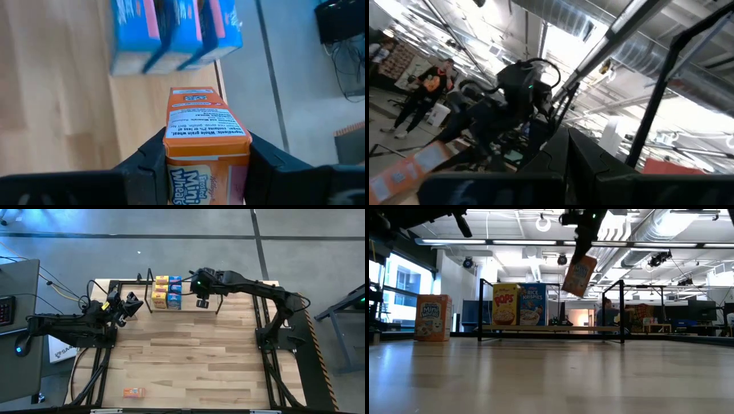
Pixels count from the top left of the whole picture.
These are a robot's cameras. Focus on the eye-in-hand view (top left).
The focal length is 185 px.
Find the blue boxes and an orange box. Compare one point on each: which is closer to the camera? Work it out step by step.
Blue boxes: at (177, 34), depth ~ 19.3 cm
Orange box: at (208, 142), depth ~ 7.7 cm
Compare the depths: 7.7 < 19.3
Closer: orange box
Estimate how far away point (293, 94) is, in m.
1.930
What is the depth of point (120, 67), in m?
0.236
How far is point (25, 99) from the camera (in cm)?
26.6
